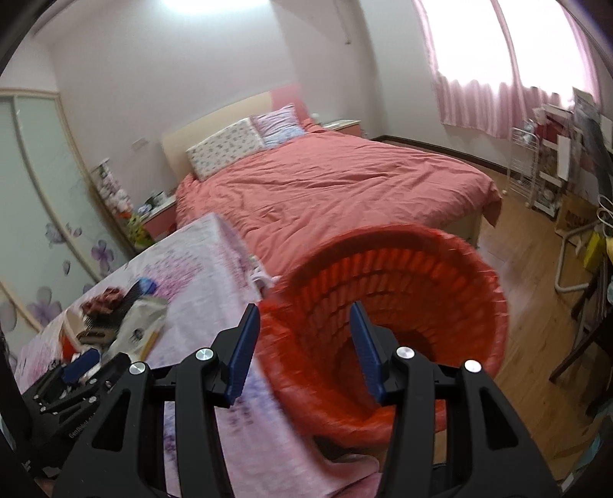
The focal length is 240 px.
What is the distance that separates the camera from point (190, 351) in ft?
0.756

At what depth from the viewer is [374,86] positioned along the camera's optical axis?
2412 mm

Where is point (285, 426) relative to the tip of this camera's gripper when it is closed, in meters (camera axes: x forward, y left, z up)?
(0.026, 0.019, -0.110)

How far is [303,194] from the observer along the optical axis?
107.0cm

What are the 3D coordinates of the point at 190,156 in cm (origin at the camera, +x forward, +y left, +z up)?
(179.9, 103.5, 82.5)

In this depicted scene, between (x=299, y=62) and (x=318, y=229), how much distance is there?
226.1 cm

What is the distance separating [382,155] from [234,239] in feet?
3.322

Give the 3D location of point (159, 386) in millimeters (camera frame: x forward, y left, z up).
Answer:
(60, 51, -47)

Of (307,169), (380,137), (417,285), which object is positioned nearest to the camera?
(417,285)

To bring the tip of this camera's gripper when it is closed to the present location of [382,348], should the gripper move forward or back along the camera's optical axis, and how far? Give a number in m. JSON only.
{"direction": "back", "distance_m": 0.048}

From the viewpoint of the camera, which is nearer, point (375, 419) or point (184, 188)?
point (375, 419)

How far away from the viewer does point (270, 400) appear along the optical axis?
17.6 centimetres

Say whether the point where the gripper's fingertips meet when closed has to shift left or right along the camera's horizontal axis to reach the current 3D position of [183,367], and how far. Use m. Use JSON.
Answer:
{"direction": "left", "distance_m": 0.043}

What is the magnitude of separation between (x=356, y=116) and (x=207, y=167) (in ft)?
6.165

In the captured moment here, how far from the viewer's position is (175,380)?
0.064 meters

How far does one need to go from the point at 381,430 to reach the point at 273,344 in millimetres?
135

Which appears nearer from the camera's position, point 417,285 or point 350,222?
point 417,285

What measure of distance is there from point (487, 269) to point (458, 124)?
2.334 m

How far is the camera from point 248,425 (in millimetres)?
155

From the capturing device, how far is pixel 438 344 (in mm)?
329

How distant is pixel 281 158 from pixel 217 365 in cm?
174.4

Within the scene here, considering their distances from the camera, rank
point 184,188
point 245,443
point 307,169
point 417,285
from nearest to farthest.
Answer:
point 245,443, point 417,285, point 307,169, point 184,188

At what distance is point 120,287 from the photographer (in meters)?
0.400

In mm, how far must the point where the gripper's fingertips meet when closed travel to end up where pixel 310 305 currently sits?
210

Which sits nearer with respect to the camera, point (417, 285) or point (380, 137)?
point (417, 285)

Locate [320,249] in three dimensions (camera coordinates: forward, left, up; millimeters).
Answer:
(327, -19, 0)

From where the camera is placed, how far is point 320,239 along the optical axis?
0.738m
